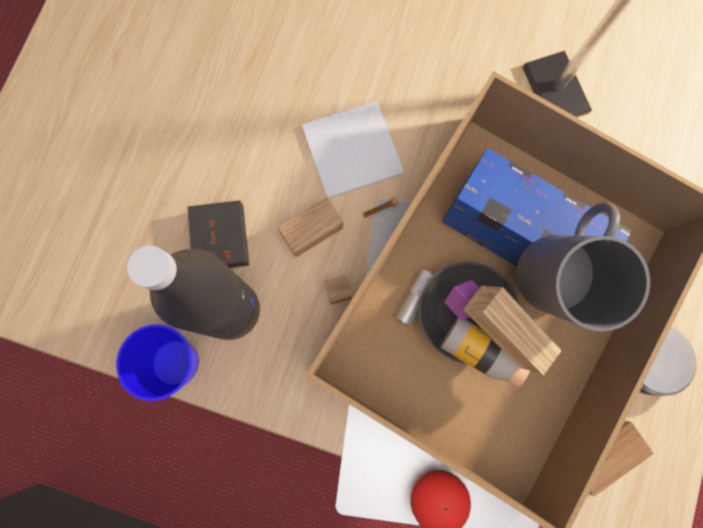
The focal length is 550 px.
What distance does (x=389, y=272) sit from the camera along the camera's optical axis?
0.705 meters

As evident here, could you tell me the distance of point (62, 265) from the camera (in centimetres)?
70.2

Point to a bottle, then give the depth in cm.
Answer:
(196,292), 46.9 cm

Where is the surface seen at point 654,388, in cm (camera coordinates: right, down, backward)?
(35.7, 14.7, -65.4)

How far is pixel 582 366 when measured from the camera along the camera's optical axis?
27.10 inches

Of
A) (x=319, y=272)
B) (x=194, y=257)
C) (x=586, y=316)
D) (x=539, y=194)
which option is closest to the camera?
(x=194, y=257)

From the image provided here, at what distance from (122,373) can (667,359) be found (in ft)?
2.061

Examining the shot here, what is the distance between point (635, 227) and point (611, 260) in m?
0.190

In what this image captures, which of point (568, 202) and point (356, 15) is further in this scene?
point (356, 15)

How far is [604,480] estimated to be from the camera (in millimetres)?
644

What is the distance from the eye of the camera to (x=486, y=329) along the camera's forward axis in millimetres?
592

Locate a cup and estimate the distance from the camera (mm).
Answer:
[155,362], 678 mm

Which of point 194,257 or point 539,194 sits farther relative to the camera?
point 539,194

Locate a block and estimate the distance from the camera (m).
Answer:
(512, 329), 0.567 m

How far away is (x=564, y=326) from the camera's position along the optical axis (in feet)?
2.287

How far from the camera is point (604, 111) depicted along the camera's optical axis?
756 mm

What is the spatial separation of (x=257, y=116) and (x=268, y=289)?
23.5 centimetres

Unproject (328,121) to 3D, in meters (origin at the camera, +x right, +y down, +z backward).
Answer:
(-0.031, -0.189, -0.737)

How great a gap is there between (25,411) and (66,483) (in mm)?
191

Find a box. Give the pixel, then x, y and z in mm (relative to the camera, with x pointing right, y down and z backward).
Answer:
[220, 231], at (-163, -40, -687)

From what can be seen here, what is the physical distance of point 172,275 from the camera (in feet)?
1.350
